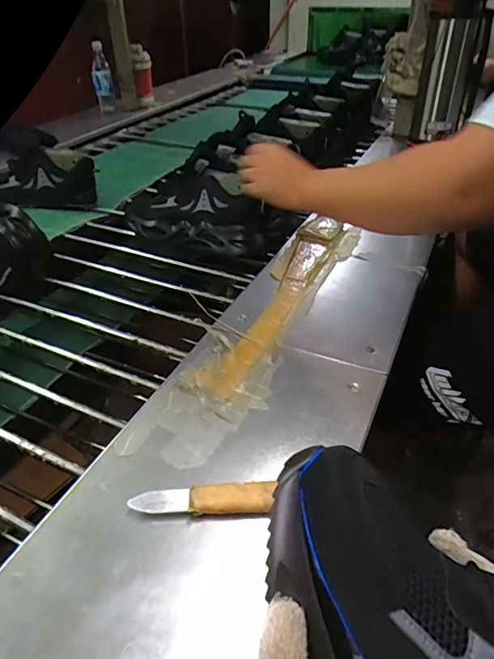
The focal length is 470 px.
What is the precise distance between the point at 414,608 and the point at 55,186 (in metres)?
1.04

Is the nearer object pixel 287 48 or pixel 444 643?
pixel 444 643

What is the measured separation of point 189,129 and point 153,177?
0.52 m

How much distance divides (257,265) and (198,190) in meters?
0.17

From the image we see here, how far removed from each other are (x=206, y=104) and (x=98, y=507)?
69.21 inches

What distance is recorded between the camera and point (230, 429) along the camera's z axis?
1.616 ft

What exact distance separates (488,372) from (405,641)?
20.66 inches

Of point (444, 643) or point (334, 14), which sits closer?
point (444, 643)

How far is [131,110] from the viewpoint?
1628mm

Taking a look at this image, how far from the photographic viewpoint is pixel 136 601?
35.9 cm

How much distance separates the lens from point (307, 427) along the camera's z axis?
49.7 cm

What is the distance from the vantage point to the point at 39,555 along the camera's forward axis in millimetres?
392

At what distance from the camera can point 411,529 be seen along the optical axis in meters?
0.27

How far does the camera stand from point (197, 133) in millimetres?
1592

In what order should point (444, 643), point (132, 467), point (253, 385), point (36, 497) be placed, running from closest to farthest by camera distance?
point (444, 643), point (132, 467), point (253, 385), point (36, 497)

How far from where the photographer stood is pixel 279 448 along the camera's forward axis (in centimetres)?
46.8

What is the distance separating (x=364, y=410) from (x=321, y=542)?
0.28 m

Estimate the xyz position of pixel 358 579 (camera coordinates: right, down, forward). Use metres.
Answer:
(0.057, 0.127, 0.238)

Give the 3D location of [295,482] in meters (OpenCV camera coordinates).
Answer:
(0.028, 0.088, 0.269)

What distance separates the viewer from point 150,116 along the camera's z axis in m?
1.67

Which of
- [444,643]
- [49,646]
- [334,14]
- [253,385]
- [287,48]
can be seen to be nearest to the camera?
[444,643]

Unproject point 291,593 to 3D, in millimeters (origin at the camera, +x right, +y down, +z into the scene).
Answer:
(23, 137, 243)

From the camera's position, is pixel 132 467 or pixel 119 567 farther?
pixel 132 467
